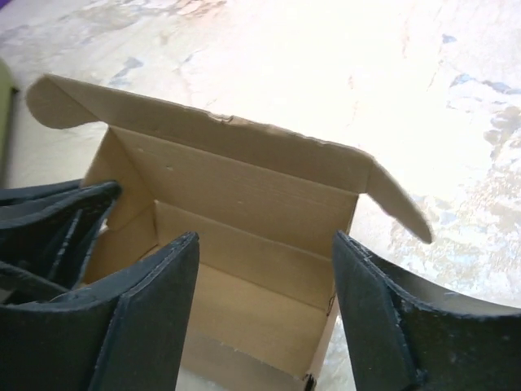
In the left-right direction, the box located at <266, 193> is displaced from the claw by 1 mm to the right.
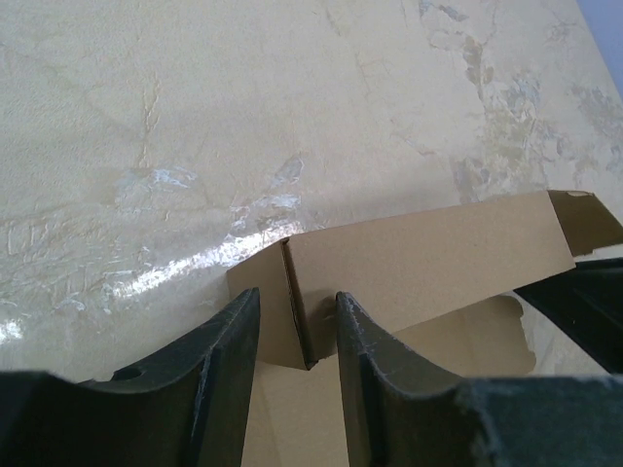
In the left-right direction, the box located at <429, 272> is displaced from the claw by 59 mm to the right.
